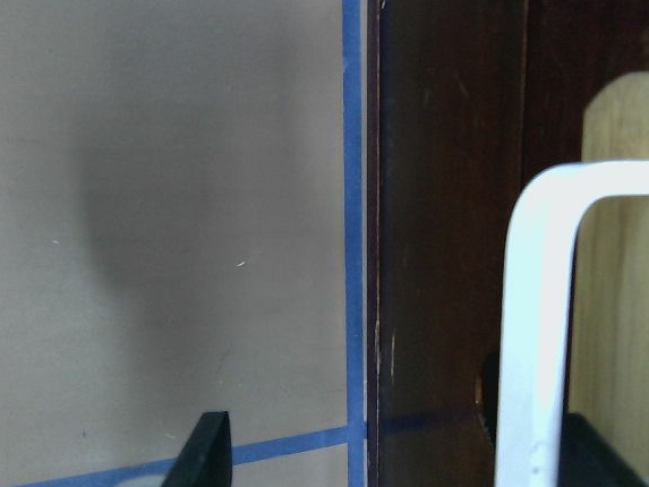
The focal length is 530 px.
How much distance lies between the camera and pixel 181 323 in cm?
25.6

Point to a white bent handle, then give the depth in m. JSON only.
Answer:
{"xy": [532, 358], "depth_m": 0.117}

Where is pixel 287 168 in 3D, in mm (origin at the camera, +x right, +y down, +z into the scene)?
(-18, -37, 263)

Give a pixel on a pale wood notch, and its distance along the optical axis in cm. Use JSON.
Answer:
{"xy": [640, 267], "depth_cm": 12.0}

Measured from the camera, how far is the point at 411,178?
233 millimetres

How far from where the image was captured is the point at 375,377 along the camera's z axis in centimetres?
27.8

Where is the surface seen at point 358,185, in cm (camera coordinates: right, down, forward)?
(1.8, -3.0, 27.4)

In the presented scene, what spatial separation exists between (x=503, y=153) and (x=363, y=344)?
14.4 cm

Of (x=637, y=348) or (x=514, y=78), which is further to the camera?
(x=514, y=78)

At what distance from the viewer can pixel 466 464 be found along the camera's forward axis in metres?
0.20

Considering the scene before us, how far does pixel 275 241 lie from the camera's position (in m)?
0.27

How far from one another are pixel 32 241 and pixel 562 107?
0.704ft

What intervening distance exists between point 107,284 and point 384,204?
0.14 meters

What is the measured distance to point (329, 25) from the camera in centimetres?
26.2

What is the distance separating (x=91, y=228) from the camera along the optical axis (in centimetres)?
23.9

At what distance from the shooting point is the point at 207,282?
0.26 meters

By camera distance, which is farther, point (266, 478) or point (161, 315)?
point (266, 478)

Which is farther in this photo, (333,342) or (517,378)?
(333,342)
